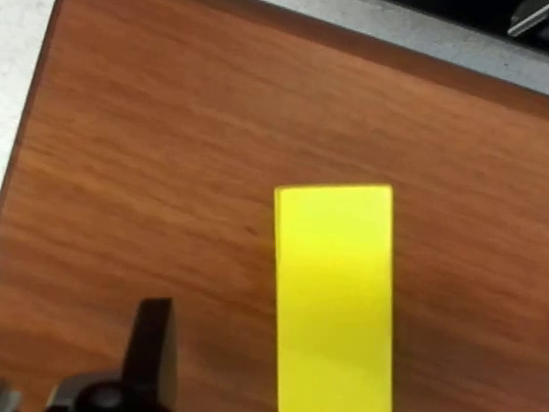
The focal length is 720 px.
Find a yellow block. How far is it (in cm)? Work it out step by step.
Location: (333, 219)
Endpoints: (277, 302), (391, 302)
Apparent size = 391 − 277 = 114 px
Real size ≈ 2.8 cm
Distance = focal length × real size / apparent size = 720 × 2.8 / 114 = 17.7 cm
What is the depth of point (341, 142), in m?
0.190
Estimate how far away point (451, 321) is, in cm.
19.1
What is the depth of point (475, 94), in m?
0.186
